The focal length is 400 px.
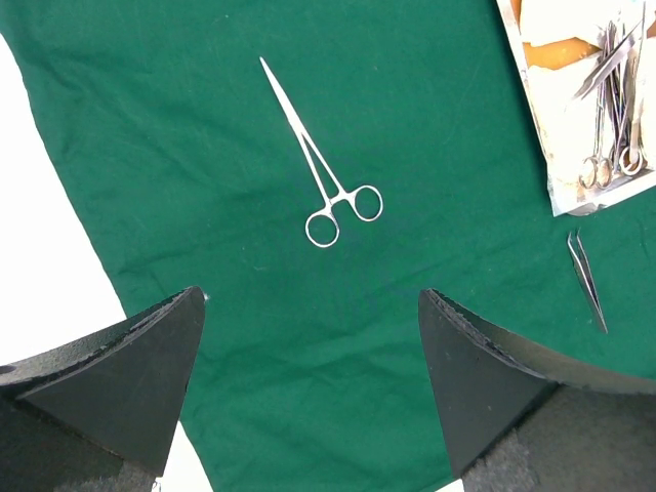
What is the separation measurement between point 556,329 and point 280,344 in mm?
275

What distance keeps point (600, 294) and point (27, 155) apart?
520 millimetres

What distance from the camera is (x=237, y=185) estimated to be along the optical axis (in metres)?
0.321

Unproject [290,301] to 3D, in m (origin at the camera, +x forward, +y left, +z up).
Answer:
(0.341, 0.030, -0.043)

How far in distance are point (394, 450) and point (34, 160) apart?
0.388m

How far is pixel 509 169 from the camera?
0.366 metres

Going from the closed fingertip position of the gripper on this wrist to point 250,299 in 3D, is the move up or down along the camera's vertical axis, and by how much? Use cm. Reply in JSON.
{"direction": "down", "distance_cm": 2.4}

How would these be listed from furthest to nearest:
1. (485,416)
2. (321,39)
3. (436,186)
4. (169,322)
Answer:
(436,186)
(321,39)
(169,322)
(485,416)

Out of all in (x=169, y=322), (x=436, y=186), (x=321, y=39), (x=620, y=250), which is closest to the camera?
(x=169, y=322)

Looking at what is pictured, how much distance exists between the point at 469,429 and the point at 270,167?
0.265 meters

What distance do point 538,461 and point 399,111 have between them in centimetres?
31.4

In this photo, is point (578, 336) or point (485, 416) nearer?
point (485, 416)

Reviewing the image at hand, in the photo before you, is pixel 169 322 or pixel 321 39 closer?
pixel 169 322

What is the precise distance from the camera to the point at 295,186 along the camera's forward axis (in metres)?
0.331

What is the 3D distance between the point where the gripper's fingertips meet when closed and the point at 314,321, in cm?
20.3

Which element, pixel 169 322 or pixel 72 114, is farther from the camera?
pixel 72 114

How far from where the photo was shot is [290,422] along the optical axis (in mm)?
357

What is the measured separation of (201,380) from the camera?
335mm

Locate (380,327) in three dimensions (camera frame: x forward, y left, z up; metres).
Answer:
(0.361, -0.049, -0.069)

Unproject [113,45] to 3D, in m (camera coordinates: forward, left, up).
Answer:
(0.290, 0.155, 0.149)

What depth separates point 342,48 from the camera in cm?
32.4

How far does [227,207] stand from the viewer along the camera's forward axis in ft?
1.057

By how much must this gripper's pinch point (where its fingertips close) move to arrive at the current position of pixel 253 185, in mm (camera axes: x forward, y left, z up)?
(175, 53, 70)

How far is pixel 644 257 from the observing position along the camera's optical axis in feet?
1.340

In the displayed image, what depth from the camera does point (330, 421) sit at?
364mm

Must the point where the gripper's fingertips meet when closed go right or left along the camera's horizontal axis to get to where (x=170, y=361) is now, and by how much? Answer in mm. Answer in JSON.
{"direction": "left", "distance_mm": 40}

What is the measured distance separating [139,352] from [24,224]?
0.886ft
